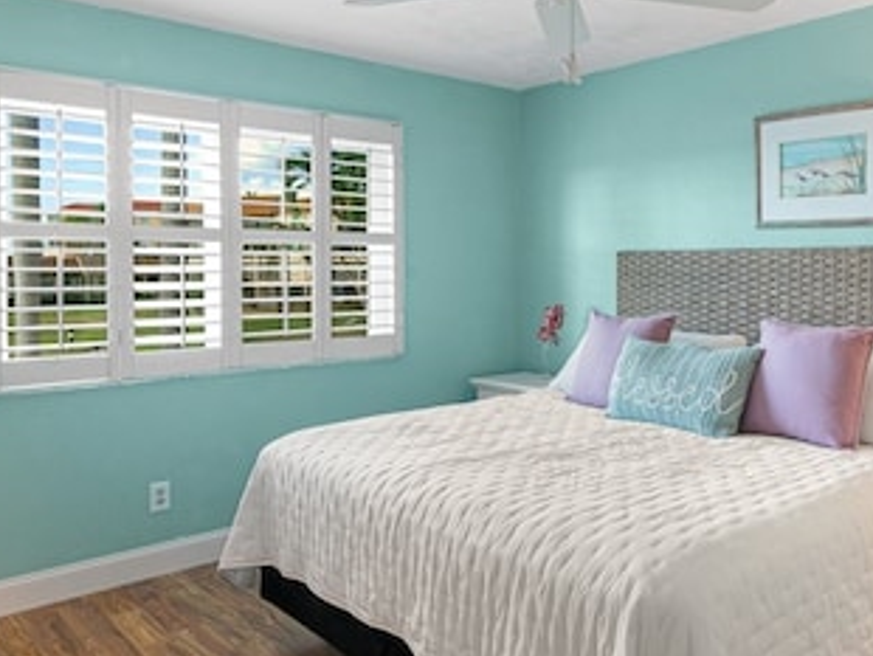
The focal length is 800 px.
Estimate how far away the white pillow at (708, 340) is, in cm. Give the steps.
Endpoints: (668, 337), (749, 343)
Actual span ≈ 36.5 cm
Span in the image = √((749 − 668)² + (343 − 337)²) = 81 px
Distance from the camera = focal length × actual span ÷ span in the image = 800 × 36.5 ÷ 81 = 360.5 cm
